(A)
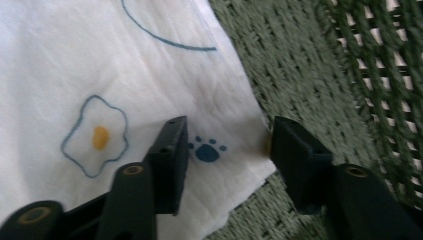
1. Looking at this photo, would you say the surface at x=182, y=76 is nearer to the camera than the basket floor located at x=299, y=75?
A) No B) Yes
B
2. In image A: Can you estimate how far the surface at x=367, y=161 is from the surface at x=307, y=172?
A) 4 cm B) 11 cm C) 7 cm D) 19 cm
B
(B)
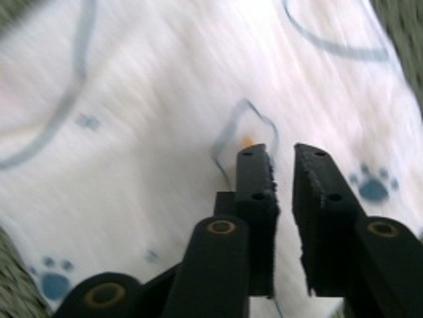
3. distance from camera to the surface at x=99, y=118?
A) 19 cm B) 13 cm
B
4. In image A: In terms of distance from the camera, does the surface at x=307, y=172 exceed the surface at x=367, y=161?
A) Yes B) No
B
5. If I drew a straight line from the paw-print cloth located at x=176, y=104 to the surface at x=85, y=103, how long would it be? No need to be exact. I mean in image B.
3 cm.
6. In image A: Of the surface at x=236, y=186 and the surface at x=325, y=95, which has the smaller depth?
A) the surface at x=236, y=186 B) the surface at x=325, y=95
A
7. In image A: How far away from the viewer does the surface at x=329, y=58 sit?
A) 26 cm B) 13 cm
B
